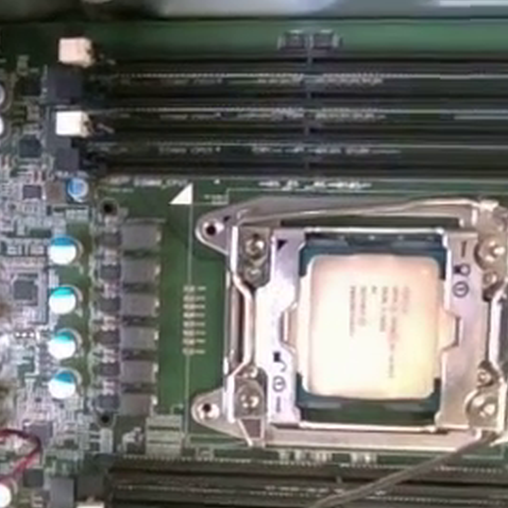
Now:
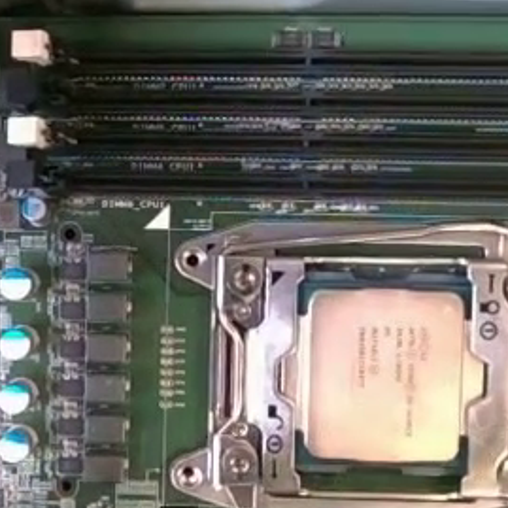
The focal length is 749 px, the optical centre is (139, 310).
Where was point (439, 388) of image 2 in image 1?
[417, 337]
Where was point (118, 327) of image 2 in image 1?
[148, 286]
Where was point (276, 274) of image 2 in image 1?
[281, 242]
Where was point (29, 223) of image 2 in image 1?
[73, 199]
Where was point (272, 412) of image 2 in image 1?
[277, 357]
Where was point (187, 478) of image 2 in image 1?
[206, 413]
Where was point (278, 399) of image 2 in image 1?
[282, 346]
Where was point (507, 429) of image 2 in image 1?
[475, 372]
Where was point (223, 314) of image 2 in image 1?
[236, 275]
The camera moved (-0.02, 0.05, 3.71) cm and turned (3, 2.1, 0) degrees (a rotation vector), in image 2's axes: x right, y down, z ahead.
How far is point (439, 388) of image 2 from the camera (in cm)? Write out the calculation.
Match in image 1: (417, 337)
Lens distortion: small
Without the rotation = (417, 337) rotated by (-3, -2.1, 0) degrees = (387, 376)
Disparity in x = 387 − 439 = -52 px
Pixels from centre = 387 − 139 = 248 px
Depth = (focal length × move right − pixels from centre × move ahead) / disparity = (749 × (-0.02) − 248 × 3.71) / (-52) = (-14.98 − 920.08) / (-52) = -935.06 / (-52) = 18.0 cm
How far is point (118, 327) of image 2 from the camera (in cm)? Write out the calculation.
Match in image 1: (148, 286)
Lens distortion: small
Without the rotation = (148, 286) rotated by (-3, -2.1, 0) degrees = (121, 325)
Disparity in x = 121 − 118 = 3 px, too small to triangulate
Depth by eye ≈ 18.9 cm
